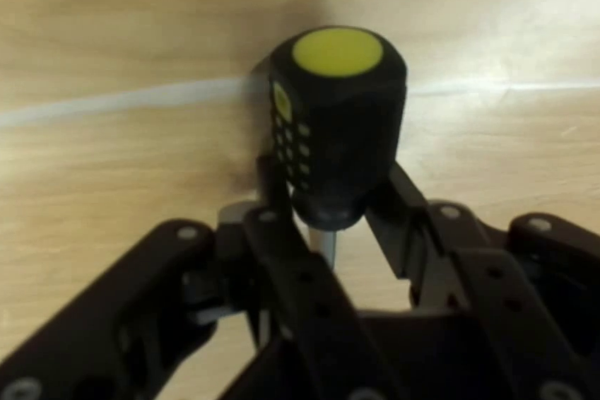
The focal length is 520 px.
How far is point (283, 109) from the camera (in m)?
0.133
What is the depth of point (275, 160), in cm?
15.3
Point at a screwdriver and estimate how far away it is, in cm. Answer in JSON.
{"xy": [340, 113], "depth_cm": 12.4}
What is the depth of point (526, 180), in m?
0.183
